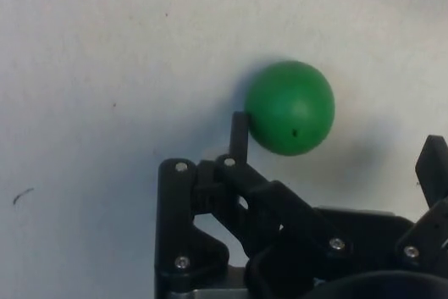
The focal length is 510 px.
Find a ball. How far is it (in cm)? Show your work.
Pixel: (290, 107)
Edge pixels: (278, 61), (301, 153)
Span in the image = sqrt((301 - 278)^2 + (153 - 61)^2) = 95 px
True span ≈ 4.3 cm
Depth = focal length * true span / span in the image = 510 * 4.3 / 95 = 23.1 cm
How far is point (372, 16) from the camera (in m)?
0.242
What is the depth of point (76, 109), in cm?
25.6
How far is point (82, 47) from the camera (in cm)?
23.9
